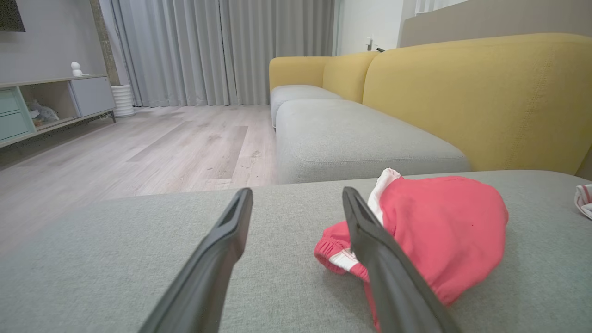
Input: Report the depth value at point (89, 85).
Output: 200.9 cm
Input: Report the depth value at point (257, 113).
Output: 284.3 cm
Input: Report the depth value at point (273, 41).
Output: 318.1 cm
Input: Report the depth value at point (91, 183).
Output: 116.4 cm
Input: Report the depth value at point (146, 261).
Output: 23.6 cm
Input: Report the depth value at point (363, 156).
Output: 62.3 cm
